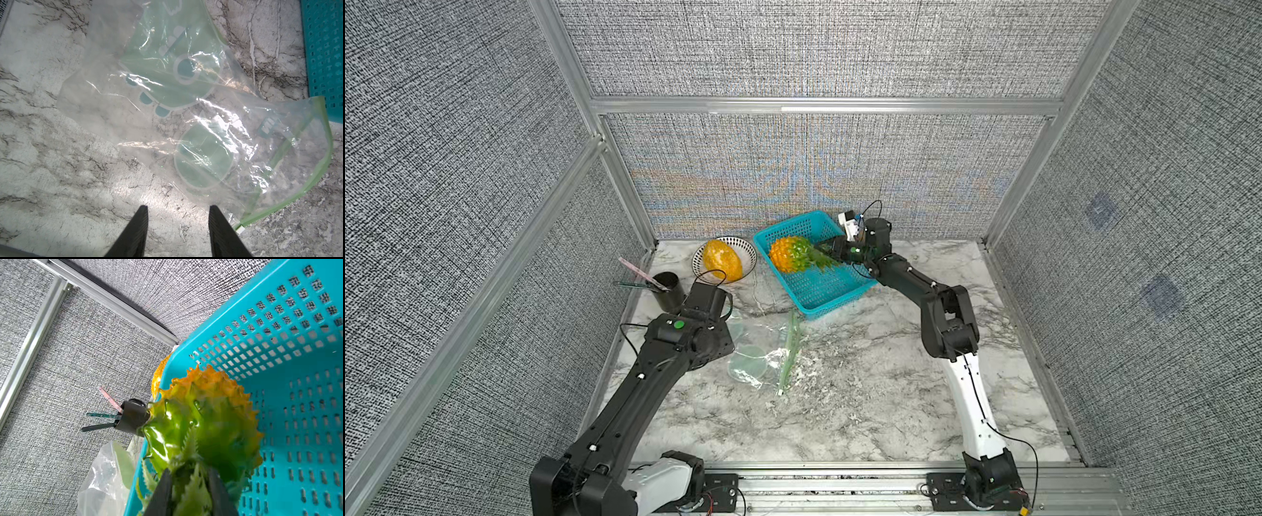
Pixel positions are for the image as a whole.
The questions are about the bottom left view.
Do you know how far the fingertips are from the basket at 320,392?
approx. 15 centimetres
